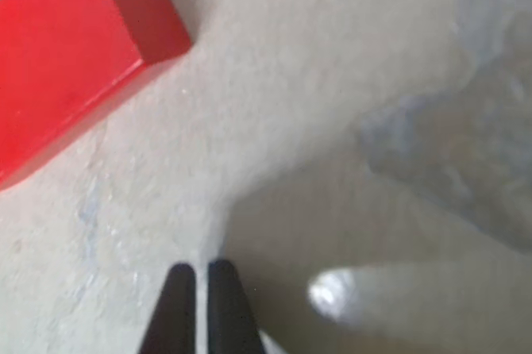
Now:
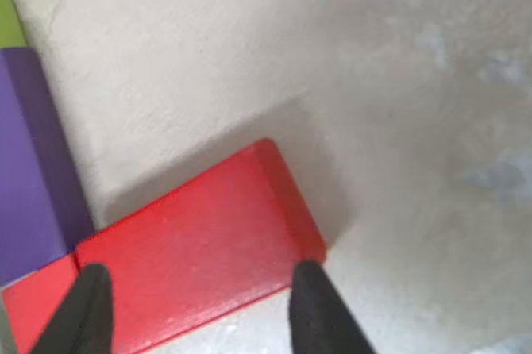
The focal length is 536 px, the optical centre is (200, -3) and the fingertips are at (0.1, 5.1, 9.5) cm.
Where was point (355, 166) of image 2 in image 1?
out of view
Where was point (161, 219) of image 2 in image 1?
[4, 18]
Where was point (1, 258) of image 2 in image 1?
out of view
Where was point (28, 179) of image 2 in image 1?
out of view
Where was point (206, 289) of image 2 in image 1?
[53, 90]
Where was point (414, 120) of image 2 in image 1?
out of view
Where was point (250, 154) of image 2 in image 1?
out of view
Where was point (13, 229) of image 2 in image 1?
out of view
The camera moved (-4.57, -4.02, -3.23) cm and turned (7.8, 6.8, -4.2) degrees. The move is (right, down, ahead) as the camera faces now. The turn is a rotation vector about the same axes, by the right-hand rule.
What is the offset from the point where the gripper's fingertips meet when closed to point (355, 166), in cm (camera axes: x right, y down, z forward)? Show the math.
Match in image 1: out of view, so can't triangulate
Depth ≈ 13.0 cm
Right of the camera ≈ 3.8 cm
Down from the camera ≈ 3.8 cm
From the fingertips = (right, down, depth) − fingertips = (3.8, 3.8, 13.0) − (0.1, 5.1, 9.5) = (3.7, -1.3, 3.5) cm
Between the fingers? no
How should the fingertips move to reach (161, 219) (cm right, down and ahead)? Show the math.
Match in image 1: (4, 18)
Lens distortion: small
Without the rotation = (4, 18) rotated by (-7.8, -6.8, 4.2) degrees = (-79, 77)
Disparity in x = -79 − 161 = -240 px
Pixels from centre = -79 − 200 = -279 px
Depth = (focal length × move right − pixels from centre × move ahead) ÷ disparity = (536 × (-4.57) − (-279) × (-3.23)) ÷ (-240) = (-2449.52 − 901.17) ÷ (-240) = -3350.69 ÷ (-240) = 14.0 cm
Right of the camera ≈ -1.0 cm
Down from the camera ≈ 5.4 cm
From the fingertips = (right, down, depth) − fingertips = (-1.0, 5.4, 14.0) − (0.1, 5.1, 9.5) = (-1.1, 0.3, 4.5) cm
Between the fingers? no
